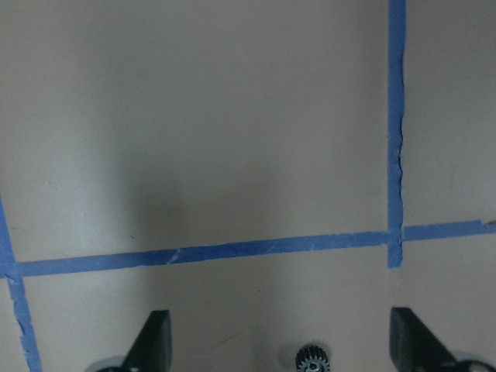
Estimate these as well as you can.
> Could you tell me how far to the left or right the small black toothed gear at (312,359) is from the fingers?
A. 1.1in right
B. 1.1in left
A.
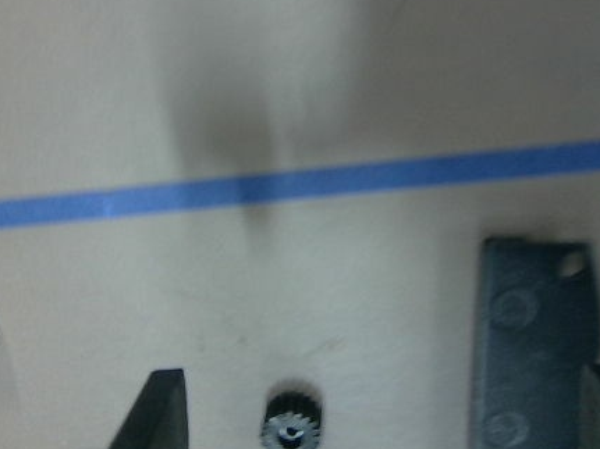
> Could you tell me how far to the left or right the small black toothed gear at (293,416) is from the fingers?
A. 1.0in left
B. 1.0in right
A.
